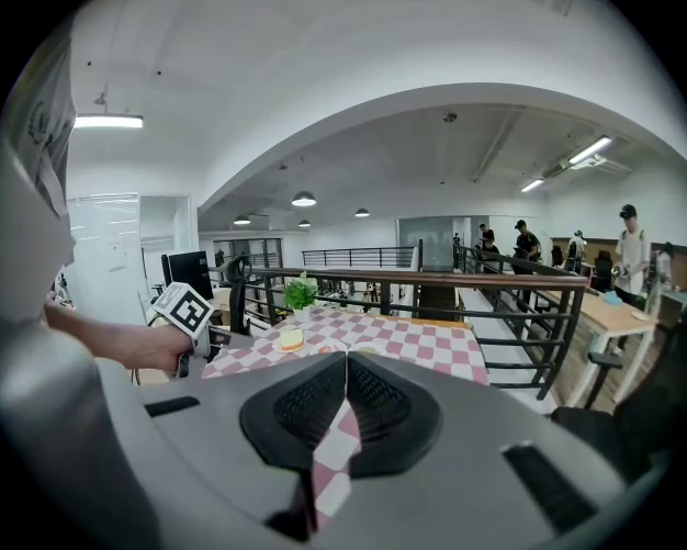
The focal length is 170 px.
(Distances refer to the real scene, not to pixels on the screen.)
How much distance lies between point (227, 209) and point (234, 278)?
19.262ft

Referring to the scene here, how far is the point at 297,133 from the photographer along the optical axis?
3.604 feet

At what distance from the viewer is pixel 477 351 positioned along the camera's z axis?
517 millimetres

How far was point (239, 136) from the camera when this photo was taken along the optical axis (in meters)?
1.53

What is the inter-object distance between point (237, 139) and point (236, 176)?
1.752 ft

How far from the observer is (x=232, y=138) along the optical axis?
1641 millimetres

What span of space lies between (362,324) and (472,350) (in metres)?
0.54

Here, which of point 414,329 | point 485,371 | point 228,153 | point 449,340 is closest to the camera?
point 485,371

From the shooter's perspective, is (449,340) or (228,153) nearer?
(449,340)

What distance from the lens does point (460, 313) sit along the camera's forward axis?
2.804 feet

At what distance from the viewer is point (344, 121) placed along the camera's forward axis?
985 mm

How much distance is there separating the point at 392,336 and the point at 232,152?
271.8 cm

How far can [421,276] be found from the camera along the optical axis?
36.32 inches

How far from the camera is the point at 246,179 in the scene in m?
1.79

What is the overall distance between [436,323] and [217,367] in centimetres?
104.1

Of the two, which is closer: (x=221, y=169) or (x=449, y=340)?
(x=449, y=340)

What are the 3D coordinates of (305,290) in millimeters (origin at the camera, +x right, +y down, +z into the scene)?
(-190, 77, 820)

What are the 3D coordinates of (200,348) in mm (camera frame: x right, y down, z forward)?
(-243, 125, 217)

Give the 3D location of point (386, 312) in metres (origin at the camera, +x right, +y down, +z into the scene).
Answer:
(0.289, 0.250, 1.072)

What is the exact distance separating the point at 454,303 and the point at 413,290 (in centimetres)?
176.5

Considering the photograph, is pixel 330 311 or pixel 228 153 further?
pixel 228 153

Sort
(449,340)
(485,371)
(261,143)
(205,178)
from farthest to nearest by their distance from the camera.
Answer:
(205,178)
(261,143)
(449,340)
(485,371)

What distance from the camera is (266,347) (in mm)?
683
